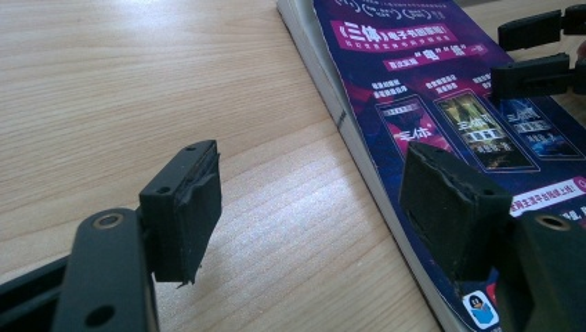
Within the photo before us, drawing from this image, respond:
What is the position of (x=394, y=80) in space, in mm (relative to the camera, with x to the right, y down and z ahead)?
(68, -57, 200)

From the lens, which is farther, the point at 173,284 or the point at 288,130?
the point at 288,130

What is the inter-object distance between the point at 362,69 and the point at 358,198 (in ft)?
0.30

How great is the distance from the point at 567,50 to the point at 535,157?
19.3cm

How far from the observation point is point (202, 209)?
0.09 meters

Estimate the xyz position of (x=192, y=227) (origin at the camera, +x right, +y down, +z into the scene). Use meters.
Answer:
(-0.027, 0.016, 0.080)

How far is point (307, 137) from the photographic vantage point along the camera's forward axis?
6.79 inches

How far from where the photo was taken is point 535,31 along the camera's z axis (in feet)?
0.80

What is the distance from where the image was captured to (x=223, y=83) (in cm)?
18.3

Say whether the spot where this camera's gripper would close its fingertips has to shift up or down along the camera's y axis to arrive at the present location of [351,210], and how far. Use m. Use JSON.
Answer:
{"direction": "down", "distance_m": 0.021}

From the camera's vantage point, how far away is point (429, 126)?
0.18 meters

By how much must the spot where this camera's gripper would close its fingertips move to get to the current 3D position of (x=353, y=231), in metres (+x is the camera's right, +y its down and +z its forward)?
(0.019, 0.030, 0.034)

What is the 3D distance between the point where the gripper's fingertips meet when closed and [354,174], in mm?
58

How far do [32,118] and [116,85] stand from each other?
4.2cm

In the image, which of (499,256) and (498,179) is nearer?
(499,256)

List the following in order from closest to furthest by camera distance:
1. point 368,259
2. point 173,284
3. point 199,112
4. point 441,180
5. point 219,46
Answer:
point 441,180 < point 173,284 < point 368,259 < point 199,112 < point 219,46

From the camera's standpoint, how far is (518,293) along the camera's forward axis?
6.4 cm

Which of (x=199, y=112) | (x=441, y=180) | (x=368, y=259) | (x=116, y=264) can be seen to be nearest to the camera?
(x=116, y=264)

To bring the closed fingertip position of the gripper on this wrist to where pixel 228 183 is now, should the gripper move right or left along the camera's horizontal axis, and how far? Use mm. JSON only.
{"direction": "left", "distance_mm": 41}

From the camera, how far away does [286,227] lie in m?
0.14

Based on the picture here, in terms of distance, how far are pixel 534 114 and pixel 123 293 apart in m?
0.26

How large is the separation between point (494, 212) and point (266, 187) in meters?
0.10

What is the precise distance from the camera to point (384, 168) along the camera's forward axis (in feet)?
0.53

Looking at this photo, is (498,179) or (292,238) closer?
(292,238)

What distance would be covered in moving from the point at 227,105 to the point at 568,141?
222 mm

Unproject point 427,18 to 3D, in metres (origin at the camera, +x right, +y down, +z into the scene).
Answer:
(0.117, -0.128, 0.259)

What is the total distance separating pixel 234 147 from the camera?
6.27 inches
